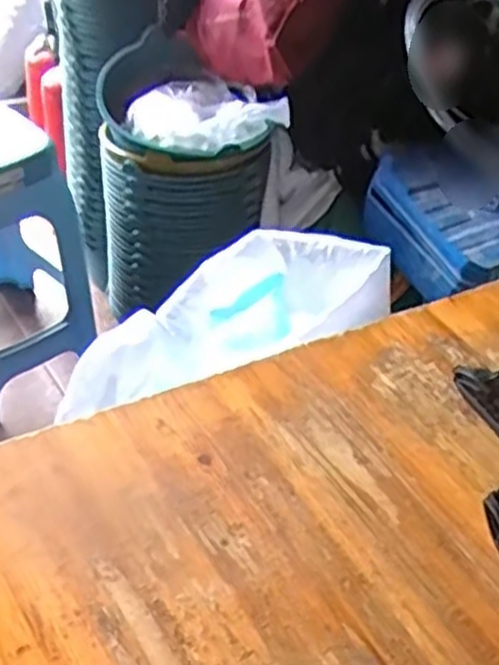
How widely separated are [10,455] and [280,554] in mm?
175

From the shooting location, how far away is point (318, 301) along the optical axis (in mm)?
771

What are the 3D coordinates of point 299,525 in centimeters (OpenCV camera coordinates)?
(2.9, 11.2, 41.9)

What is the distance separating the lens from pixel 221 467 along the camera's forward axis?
448 mm

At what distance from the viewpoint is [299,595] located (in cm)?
38.0

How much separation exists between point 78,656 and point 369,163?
1.303 m

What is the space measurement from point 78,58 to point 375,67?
56.6 cm

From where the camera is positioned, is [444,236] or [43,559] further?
[444,236]

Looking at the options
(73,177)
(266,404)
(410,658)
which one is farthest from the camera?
(73,177)

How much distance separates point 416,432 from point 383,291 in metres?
0.258

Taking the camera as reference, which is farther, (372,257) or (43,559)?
(372,257)

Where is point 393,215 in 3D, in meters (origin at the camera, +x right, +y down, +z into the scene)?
(0.245, -0.195, 1.331)

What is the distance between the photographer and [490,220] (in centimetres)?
135.9

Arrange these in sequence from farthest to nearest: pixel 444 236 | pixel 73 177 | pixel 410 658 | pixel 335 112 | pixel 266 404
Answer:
1. pixel 73 177
2. pixel 335 112
3. pixel 444 236
4. pixel 266 404
5. pixel 410 658

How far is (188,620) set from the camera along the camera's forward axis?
0.361 metres

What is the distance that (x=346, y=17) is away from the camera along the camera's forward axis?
1391mm

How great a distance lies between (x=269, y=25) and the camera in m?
1.303

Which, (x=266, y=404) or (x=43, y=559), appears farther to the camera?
(x=266, y=404)

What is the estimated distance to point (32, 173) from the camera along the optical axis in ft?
4.458

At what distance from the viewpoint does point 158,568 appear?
0.385m

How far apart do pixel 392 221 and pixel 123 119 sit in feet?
1.639

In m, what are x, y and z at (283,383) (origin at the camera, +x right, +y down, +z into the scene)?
(0.024, 0.036, 0.515)

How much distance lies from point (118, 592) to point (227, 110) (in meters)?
1.066
